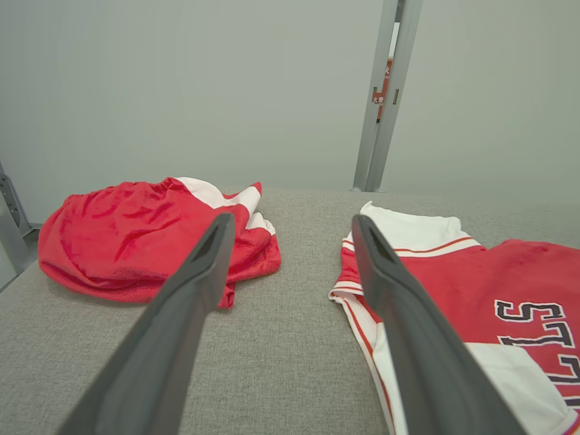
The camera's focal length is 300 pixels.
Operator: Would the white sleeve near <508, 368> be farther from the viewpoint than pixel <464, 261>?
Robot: no
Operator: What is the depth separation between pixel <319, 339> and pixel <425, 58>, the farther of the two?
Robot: roughly 411 mm
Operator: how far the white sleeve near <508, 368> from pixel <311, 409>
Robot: roughly 141 mm
